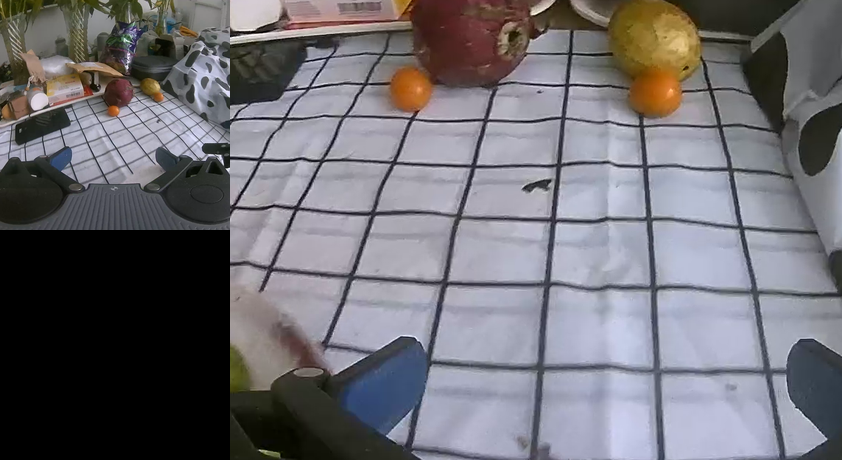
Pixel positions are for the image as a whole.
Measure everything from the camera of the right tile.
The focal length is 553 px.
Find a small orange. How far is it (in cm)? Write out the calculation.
Pixel: (411, 87)
Edge pixels: (400, 109), (421, 68)
Apparent span = sqrt((421 - 400)**2 + (109 - 68)**2) = 46 px
Actual span ~ 2.8 cm
Depth = focal length * actual span / apparent span = 553 * 2.8 / 46 = 33.7 cm
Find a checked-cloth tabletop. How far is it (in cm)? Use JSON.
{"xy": [586, 254], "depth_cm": 25.3}
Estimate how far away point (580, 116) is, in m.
0.326
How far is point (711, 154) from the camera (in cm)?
30.7
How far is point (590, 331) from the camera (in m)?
0.225
